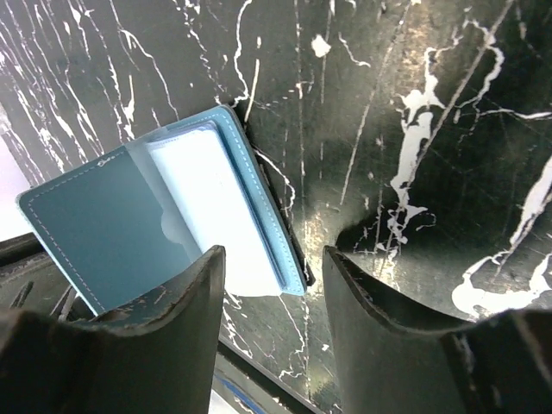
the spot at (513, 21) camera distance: 7.4 centimeters
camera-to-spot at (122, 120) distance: 22.5 centimeters
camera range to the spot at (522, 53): 7.6 centimeters
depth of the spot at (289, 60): 11.7 centimeters
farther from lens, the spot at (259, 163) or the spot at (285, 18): the spot at (259, 163)
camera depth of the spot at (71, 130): 30.1 centimeters
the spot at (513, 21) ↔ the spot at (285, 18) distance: 6.5 centimeters
